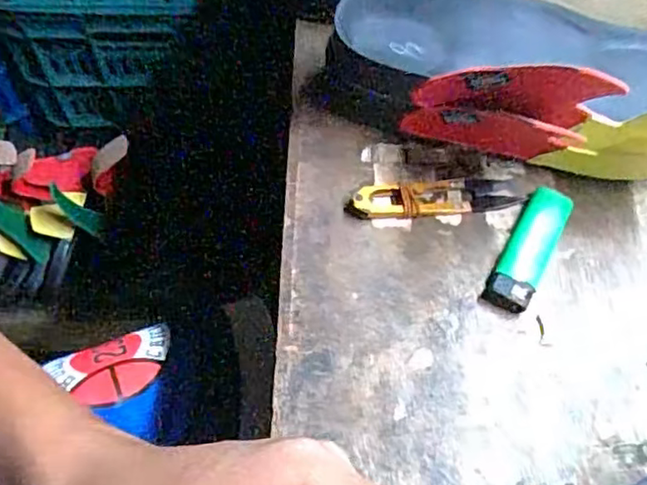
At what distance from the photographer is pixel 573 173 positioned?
382 mm

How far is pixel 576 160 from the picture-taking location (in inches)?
14.58

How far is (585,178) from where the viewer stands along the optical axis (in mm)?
382

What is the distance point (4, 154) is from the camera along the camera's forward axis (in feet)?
2.40

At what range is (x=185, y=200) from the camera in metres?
0.81

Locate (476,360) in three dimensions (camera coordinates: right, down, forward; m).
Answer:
(0.079, 0.061, 0.328)

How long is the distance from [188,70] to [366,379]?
605mm

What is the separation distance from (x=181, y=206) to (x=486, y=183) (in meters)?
0.51

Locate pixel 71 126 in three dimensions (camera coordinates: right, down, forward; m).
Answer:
(-0.357, -0.164, 0.894)

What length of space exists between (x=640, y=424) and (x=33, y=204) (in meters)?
0.74

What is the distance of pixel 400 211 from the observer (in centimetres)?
36.7

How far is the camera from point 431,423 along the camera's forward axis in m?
0.31

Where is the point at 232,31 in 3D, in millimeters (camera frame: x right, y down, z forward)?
(-111, -258, 771)

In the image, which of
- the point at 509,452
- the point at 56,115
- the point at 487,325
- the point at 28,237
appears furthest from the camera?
the point at 56,115

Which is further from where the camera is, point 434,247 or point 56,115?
point 56,115

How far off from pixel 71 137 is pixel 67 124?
0.087ft

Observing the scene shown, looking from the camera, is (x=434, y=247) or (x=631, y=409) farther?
(x=434, y=247)

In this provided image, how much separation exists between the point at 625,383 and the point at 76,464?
0.864 ft

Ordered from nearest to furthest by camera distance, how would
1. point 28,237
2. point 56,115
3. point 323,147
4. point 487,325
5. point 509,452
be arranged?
point 509,452 < point 487,325 < point 323,147 < point 28,237 < point 56,115

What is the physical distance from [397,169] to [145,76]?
0.54m

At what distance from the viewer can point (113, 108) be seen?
0.86 metres

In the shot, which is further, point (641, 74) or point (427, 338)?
point (641, 74)

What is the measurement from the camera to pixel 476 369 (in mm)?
325
